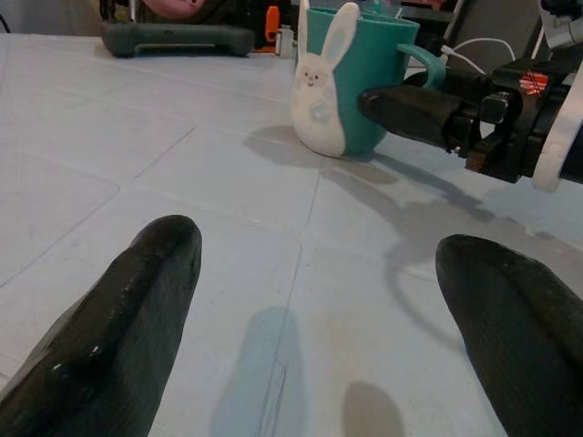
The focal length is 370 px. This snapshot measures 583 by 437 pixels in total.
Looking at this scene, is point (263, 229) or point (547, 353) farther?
point (263, 229)

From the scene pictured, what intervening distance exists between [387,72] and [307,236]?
0.13m

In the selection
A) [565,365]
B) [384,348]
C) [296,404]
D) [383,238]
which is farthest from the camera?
[383,238]

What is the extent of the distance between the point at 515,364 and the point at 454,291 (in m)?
0.03

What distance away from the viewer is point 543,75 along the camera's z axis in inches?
6.83

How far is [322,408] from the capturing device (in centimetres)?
12.3

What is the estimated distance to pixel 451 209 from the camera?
24.8cm

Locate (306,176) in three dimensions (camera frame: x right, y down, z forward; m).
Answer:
(0.008, -0.029, 0.256)

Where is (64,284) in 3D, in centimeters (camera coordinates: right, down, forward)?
(-9.3, 2.7, 14.9)

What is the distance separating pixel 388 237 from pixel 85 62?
37.7 centimetres

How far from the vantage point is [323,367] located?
13.6cm

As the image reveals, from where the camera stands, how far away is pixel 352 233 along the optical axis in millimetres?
209

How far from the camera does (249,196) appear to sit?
22.3 cm

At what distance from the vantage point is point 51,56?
1.296ft

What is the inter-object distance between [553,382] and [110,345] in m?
0.07

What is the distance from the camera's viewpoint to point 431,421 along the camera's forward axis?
0.413ft

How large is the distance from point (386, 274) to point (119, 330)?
0.15 metres

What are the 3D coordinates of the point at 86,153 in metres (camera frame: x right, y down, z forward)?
(-0.132, -0.041, 0.234)

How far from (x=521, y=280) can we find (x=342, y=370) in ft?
0.27

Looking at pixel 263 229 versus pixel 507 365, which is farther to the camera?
pixel 263 229

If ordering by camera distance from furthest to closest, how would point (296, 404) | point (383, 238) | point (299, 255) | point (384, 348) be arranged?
point (383, 238)
point (299, 255)
point (384, 348)
point (296, 404)

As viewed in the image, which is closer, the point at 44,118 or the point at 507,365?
the point at 507,365

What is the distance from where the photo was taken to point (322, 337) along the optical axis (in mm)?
146
